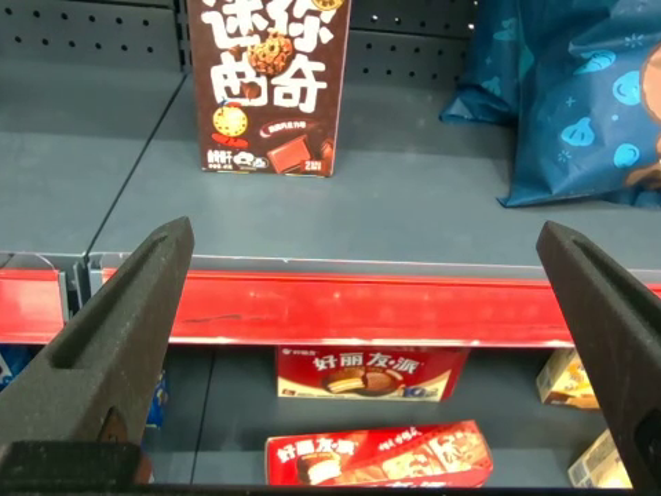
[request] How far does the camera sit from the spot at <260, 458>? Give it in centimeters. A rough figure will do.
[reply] 59
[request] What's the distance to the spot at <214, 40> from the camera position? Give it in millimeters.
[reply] 255
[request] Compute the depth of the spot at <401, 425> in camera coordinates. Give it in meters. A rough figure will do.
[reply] 0.63
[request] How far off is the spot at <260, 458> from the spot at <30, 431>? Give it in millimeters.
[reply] 590
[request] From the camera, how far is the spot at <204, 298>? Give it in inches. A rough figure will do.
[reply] 10
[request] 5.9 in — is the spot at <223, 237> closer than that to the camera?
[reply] No.
